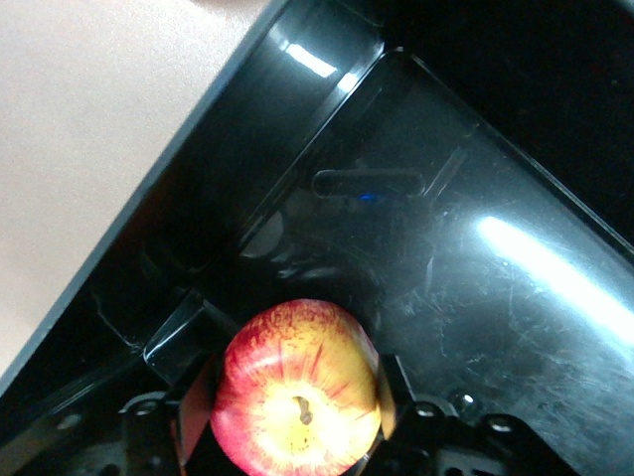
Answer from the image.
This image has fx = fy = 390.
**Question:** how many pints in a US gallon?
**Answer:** 8 pints

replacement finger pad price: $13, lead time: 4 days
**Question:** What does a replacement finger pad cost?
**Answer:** $13

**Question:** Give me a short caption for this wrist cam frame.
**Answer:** Gripper around a red and yellow apple in a black bin

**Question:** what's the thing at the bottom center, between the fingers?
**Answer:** An apple

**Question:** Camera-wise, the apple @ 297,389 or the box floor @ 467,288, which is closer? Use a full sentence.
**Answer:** Weighing the apple @ 297,389 against the box floor @ 467,288 for camera distance, the nearer is the apple.

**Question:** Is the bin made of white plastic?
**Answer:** No, the bin is black.

